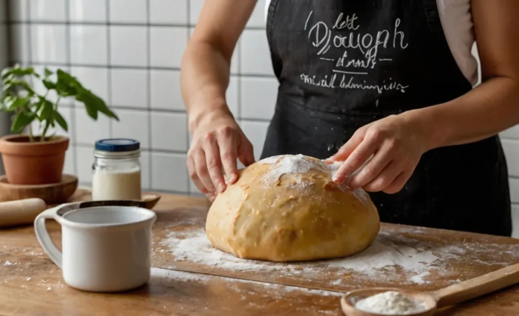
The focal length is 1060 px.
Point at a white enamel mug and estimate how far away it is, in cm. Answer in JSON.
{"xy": [101, 246], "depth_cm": 120.6}
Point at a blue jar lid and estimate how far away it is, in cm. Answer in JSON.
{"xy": [117, 145], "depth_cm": 154.2}
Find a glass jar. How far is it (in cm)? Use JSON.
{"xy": [116, 170], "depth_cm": 156.2}
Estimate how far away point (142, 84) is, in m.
2.125
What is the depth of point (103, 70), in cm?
215.3
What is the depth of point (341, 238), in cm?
134.3
